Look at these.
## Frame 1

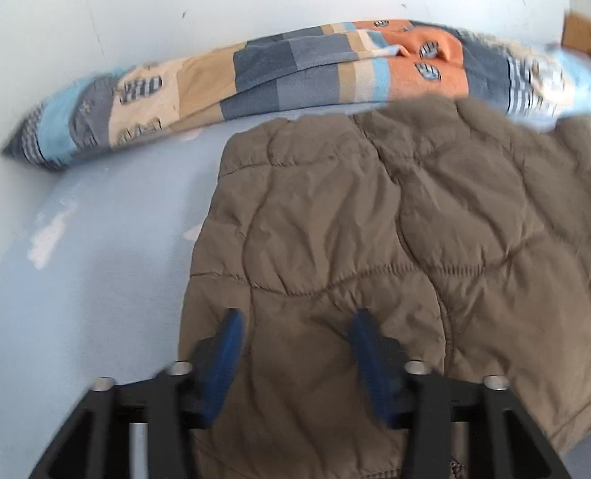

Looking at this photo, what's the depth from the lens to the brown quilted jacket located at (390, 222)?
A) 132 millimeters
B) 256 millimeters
A
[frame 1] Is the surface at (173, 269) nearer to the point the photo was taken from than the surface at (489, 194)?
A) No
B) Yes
A
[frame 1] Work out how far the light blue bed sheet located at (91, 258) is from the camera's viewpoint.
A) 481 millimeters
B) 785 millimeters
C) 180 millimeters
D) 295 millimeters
D
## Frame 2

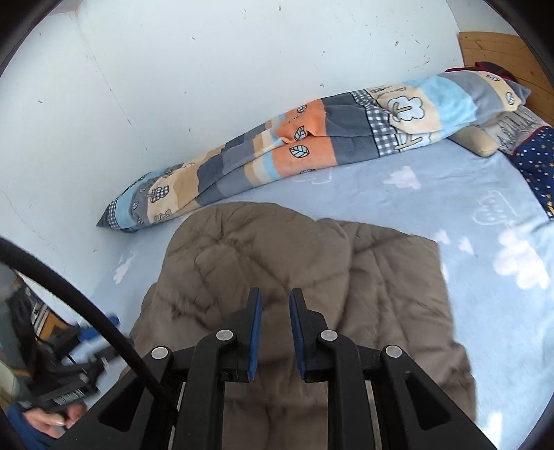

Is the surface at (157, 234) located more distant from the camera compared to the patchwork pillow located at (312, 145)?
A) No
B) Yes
B
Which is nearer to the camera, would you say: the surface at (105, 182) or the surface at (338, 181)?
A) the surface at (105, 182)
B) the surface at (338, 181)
B
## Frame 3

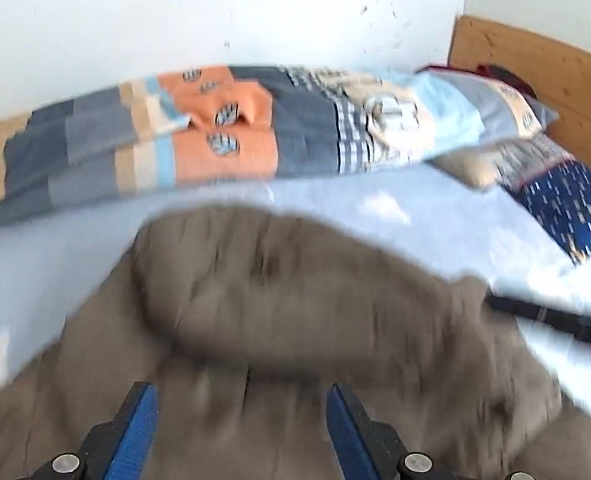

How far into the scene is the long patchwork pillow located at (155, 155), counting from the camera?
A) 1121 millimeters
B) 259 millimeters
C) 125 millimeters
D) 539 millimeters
D
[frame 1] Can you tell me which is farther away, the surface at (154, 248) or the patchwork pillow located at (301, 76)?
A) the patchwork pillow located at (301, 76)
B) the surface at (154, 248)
A
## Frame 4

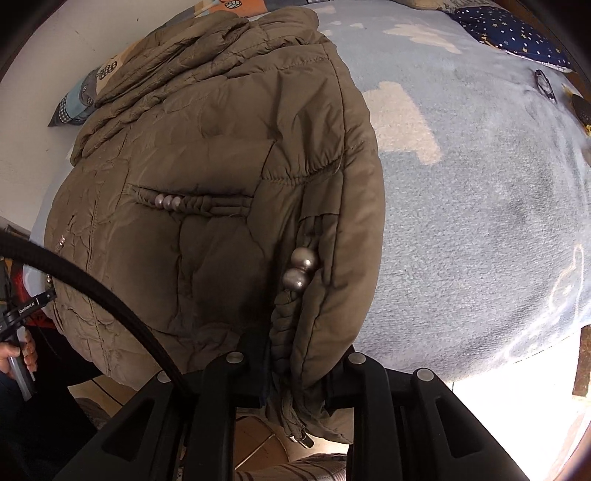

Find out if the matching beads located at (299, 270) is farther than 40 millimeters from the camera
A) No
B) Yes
B
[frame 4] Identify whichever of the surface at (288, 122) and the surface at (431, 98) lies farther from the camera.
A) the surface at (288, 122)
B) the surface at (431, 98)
B
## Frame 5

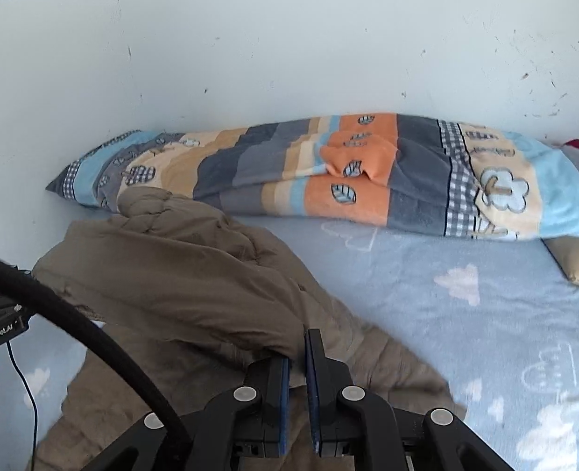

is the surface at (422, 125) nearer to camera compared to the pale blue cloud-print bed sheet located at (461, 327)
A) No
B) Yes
A
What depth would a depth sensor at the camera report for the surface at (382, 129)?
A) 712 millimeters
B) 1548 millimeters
A
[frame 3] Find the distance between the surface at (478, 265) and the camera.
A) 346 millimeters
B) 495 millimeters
B
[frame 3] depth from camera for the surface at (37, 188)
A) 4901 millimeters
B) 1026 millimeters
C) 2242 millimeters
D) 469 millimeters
D
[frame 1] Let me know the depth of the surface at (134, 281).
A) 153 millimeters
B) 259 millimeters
B
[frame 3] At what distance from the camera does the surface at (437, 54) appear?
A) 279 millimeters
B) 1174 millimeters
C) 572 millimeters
B
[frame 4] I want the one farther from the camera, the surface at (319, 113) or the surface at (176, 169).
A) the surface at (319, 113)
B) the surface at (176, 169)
B
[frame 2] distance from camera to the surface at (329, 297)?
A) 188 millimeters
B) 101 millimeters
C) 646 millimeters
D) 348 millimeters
A
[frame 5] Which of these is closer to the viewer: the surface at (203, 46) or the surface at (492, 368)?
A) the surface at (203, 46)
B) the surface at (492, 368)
B
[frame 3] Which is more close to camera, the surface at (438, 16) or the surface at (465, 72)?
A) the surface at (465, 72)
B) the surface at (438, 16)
A
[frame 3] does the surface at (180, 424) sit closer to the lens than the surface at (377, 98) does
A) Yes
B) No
A
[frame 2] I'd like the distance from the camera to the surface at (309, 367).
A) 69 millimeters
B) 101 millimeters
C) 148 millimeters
A
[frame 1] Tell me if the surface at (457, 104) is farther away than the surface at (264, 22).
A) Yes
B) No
B
